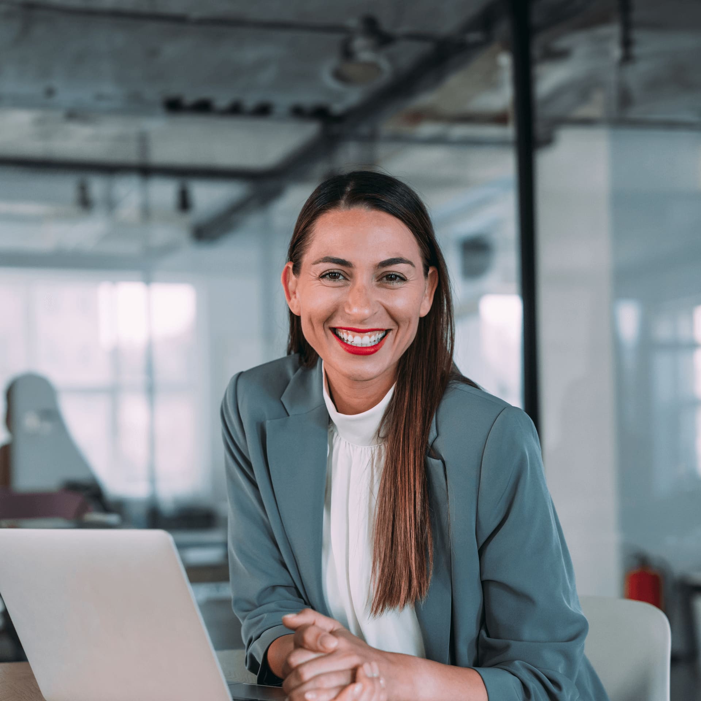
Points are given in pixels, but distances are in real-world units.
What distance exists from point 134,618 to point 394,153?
3828 millimetres

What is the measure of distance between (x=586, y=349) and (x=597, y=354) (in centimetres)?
8

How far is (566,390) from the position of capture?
3.78 m

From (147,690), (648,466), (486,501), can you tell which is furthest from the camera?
(648,466)

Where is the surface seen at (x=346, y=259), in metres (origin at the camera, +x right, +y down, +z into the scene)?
(-0.01, -0.13, 1.28)

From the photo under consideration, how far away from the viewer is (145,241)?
168 inches

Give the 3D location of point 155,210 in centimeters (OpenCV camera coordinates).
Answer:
(-96, -69, 431)

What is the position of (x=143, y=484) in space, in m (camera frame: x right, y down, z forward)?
(-0.98, 0.63, 4.14)

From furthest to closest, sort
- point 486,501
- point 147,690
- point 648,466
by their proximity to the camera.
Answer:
point 648,466, point 486,501, point 147,690

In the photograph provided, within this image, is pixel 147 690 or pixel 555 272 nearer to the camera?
pixel 147 690

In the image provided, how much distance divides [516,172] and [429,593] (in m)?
3.10

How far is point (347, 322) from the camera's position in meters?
1.31

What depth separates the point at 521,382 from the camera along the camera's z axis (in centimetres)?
407

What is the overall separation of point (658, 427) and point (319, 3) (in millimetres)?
2332

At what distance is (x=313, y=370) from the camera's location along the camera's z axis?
4.90ft

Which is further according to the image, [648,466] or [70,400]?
[70,400]

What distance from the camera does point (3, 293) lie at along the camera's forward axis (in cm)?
402

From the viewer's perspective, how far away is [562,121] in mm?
3803

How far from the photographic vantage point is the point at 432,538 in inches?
50.6

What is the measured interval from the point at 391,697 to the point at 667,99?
2.76m

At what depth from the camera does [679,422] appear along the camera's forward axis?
3172 millimetres

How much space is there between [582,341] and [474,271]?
718 millimetres

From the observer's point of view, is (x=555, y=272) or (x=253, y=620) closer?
(x=253, y=620)
